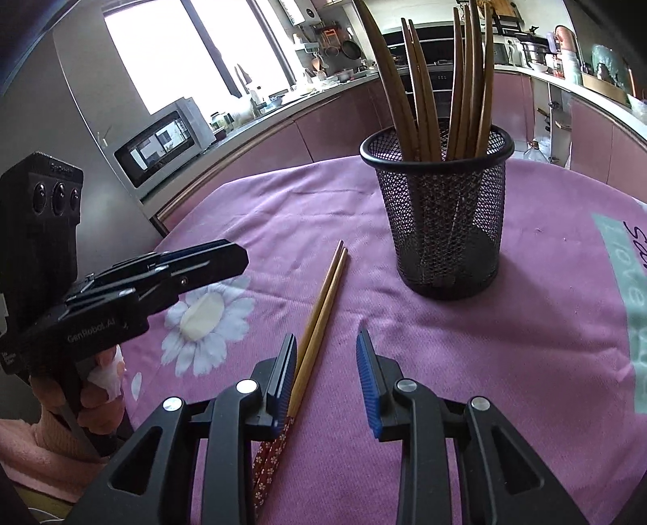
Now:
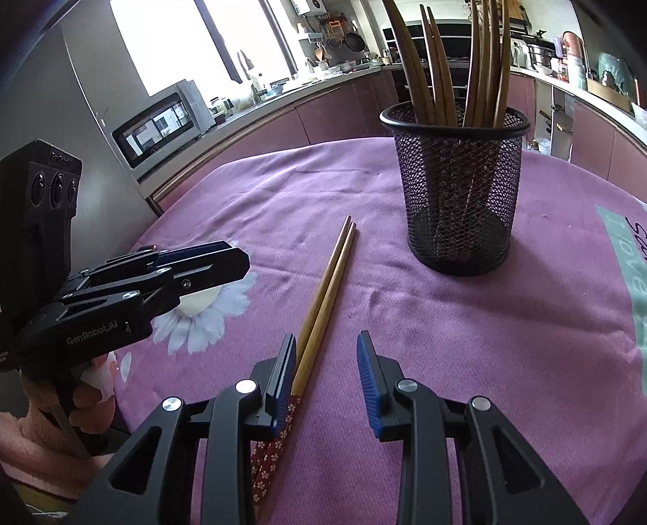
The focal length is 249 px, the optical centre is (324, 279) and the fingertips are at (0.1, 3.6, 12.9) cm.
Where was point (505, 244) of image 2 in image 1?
[493, 265]
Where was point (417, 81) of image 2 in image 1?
[400, 105]
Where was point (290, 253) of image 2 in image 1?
[286, 279]
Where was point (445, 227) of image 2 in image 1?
[430, 255]
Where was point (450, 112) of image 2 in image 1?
[433, 136]
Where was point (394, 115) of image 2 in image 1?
[376, 143]
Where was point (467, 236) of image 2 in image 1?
[451, 262]
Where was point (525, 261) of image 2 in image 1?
[514, 281]
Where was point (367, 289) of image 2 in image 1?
[356, 316]
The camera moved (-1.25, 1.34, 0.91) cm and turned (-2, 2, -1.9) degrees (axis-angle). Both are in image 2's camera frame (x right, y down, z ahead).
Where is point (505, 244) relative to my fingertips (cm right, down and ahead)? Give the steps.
Same point in image 1: (493, 265)
Lens distortion: too large to triangulate
Depth ≈ 12.9 cm
Right of the camera ≈ 11.8 cm
Down from the camera ≈ -2.3 cm
Offset = (right, down, depth) − fingertips = (11.8, -2.3, 12.9) − (0.1, 3.6, 12.9) = (11.7, -5.9, 0.0) cm
Between the fingers? no
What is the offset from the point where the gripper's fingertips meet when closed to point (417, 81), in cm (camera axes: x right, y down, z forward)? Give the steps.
Same point in image 1: (400, 105)
Lens distortion: too large to triangulate
Depth ≈ 11.4 cm
Right of the camera ≈ 6.0 cm
Down from the camera ≈ -12.8 cm
Offset = (right, down, depth) − fingertips = (6.0, -12.8, 11.4) − (0.1, 3.6, 12.9) = (5.9, -16.4, -1.5) cm
Between the fingers? no
